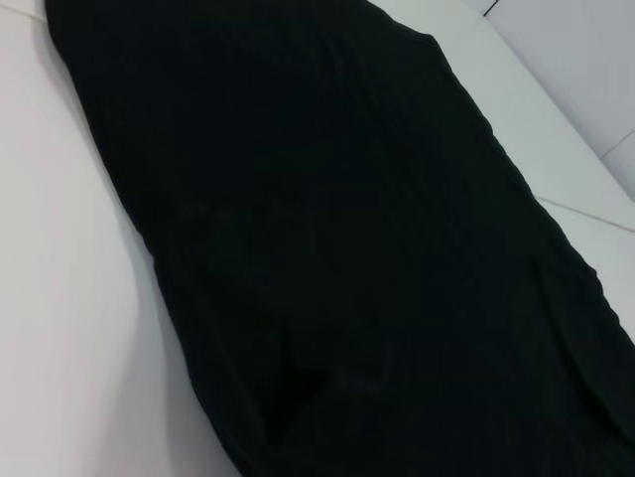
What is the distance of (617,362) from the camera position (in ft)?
1.67

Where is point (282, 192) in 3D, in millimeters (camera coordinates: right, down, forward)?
(-17, -31, 367)

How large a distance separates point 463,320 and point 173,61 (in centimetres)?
25.3

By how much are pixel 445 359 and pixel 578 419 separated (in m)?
0.12

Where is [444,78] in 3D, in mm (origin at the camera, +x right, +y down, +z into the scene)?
(161, -197, 729)

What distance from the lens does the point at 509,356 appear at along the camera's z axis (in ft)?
1.35

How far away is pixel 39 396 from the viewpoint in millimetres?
207

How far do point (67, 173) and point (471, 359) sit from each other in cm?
25.6

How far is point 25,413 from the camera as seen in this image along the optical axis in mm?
201

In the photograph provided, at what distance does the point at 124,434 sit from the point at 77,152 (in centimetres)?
14.2

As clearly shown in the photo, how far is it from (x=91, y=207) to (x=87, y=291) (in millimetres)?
47

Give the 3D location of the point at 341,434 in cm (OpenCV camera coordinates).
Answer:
(1.4, 8.5, 26.8)

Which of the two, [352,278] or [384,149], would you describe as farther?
[384,149]

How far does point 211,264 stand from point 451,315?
0.18m

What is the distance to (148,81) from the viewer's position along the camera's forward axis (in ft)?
1.17

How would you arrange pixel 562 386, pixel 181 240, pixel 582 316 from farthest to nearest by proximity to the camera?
pixel 582 316 → pixel 562 386 → pixel 181 240

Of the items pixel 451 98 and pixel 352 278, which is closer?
pixel 352 278

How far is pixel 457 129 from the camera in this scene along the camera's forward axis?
65.0cm

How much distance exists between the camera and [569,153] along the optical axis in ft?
3.02

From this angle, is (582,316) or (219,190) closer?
(219,190)

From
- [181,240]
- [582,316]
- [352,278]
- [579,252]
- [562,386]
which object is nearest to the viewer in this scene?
[181,240]

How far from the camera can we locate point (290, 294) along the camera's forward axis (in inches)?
12.17

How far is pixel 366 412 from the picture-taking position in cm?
28.7
